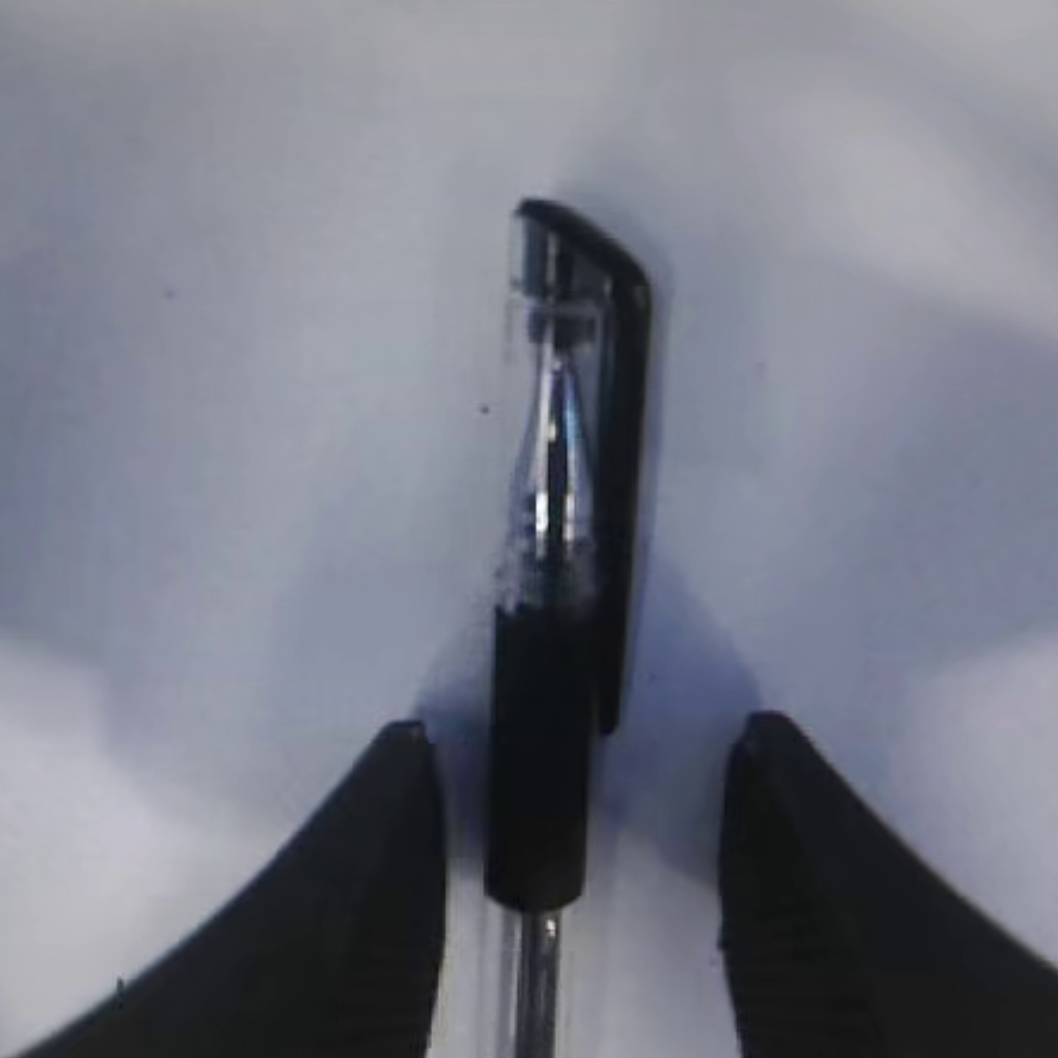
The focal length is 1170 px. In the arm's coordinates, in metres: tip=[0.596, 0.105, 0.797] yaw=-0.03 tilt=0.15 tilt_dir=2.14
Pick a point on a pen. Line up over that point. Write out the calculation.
Pen: pixel (577, 301)
Spot straight below the gripper: (574, 753)
Gap right in the picture ≈ 0.000 m
Gap up in the picture ≈ 0.046 m
Picture right, in the arm's axes = (cos(yaw), sin(yaw)) = (cos(-0.03), sin(-0.03)) = (1.000, -0.030)
Picture up, in the arm's axes = (-sin(yaw), cos(yaw)) = (0.030, 1.000)
Move = gap right * picture right + gap up * picture up = 0.000 * (1.000, -0.030) + 0.046 * (0.030, 1.000) = (0.001, 0.046) m
Target = tip + move = (0.596, 0.105) + (0.001, 0.046) = (0.597, 0.151) m
Distance to move = sqrt(0.001^2 + 0.046^2) = 0.046 m
Lined up already (within 0.02 m)? 0.046 >= 0.02, so no
